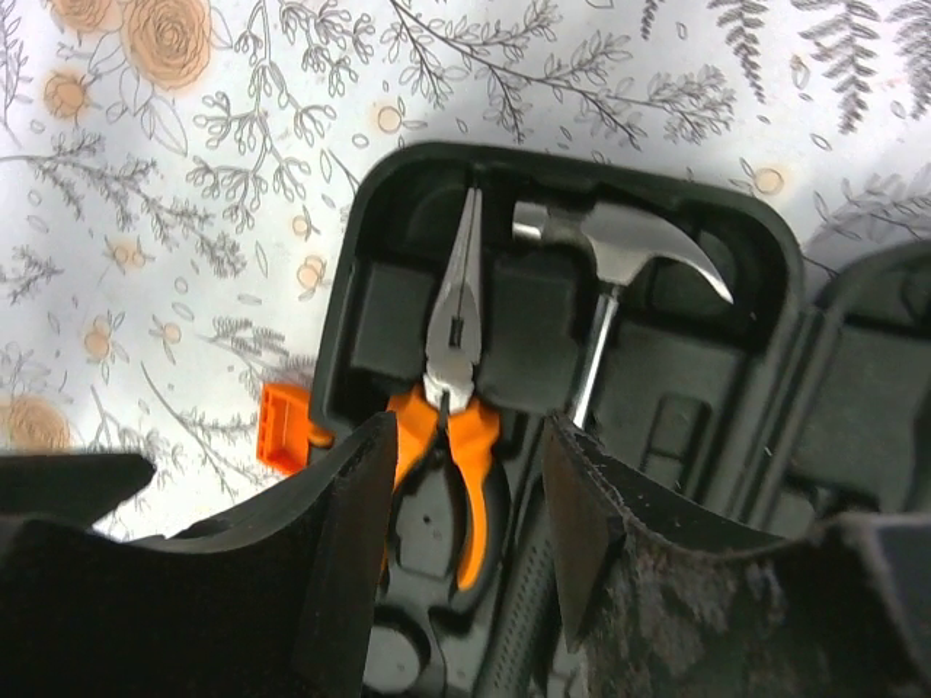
Input: Would a small leftward step of the gripper, as seen by the wrist camera, shrink its side-to-side gap to the small orange latch near (285, 439)?
a. no
b. yes
Output: b
Input: If the pliers near (441, 403) is towed to the right on screen, is it being pulled toward the small orange latch near (285, 439)?
a. no
b. yes
Output: a
Input: Is the tool case near (777, 407) closer to the image's left edge than to its right edge?
a. no
b. yes
Output: a
